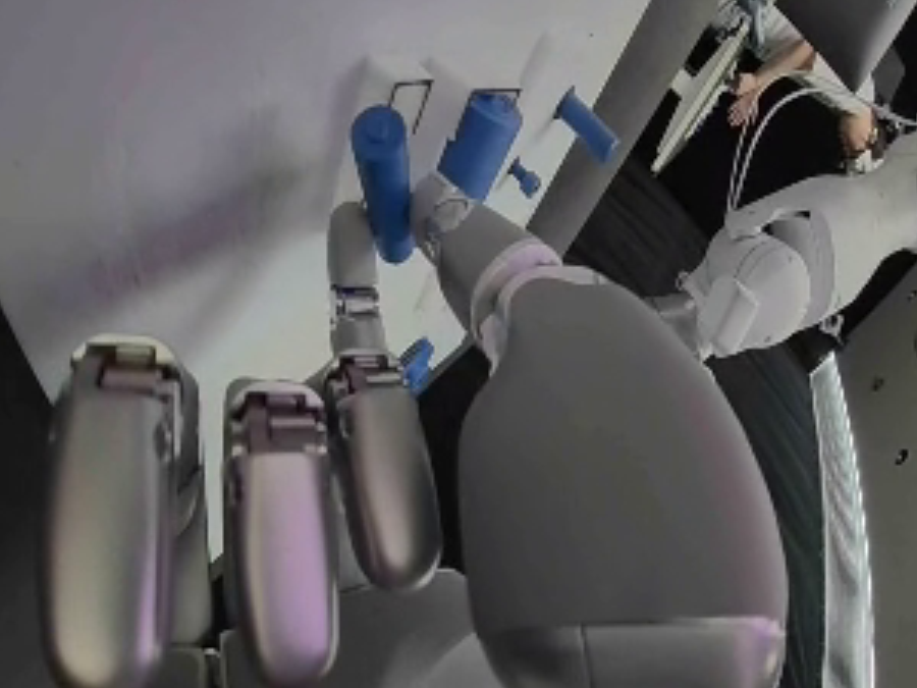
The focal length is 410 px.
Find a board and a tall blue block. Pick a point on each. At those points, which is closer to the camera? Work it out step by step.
Board: at (169, 7), depth ≈ 6.5 cm
Tall blue block: at (475, 148), depth ≈ 15.3 cm
Compare the depths: 6.5 < 15.3
Closer to the camera: board
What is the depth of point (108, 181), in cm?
7.7
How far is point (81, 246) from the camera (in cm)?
7.9
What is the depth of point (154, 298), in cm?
10.9
